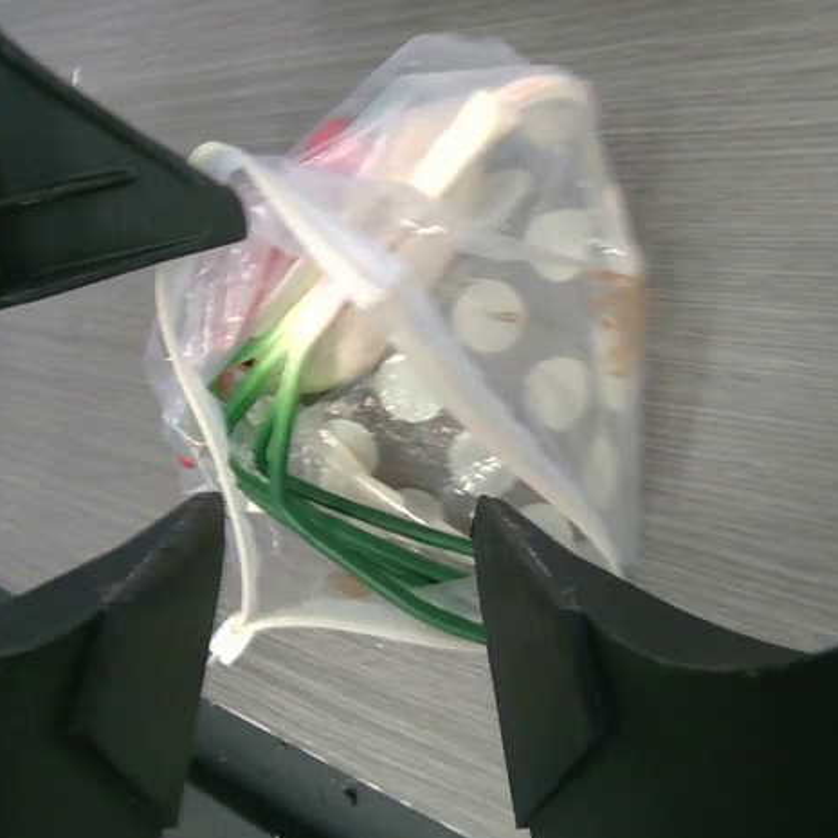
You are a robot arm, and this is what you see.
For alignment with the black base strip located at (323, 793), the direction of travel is left.
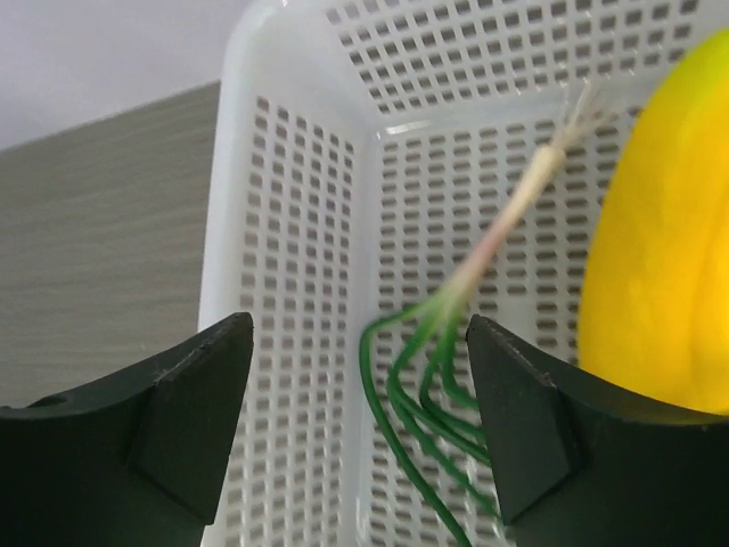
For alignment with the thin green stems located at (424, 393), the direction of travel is right.
